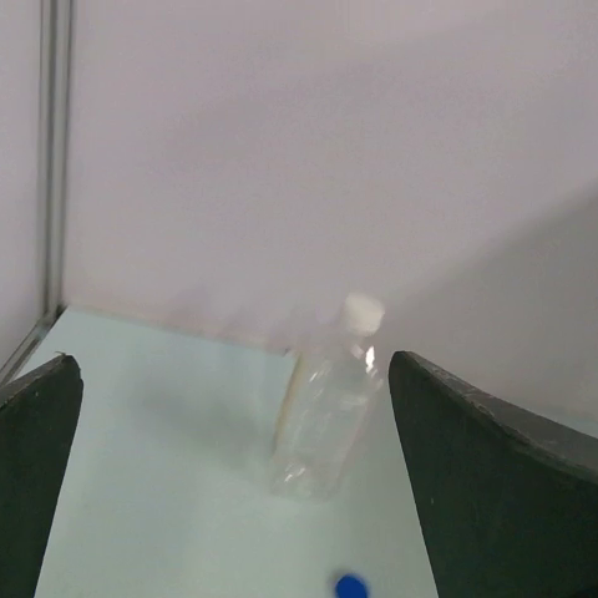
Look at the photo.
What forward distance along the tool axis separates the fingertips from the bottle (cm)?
17.9

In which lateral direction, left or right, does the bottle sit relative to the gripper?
right

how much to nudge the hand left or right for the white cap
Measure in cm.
right by 11.7

